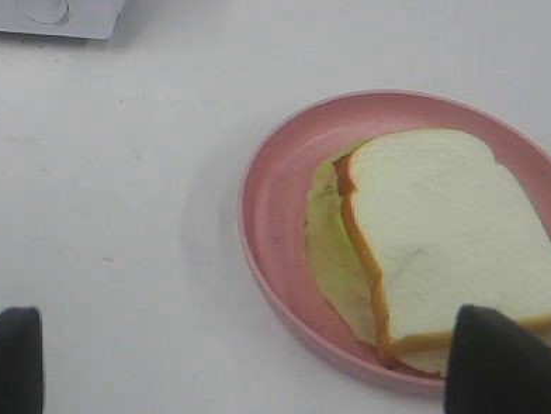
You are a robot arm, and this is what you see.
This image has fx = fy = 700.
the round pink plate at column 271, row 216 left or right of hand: Right.
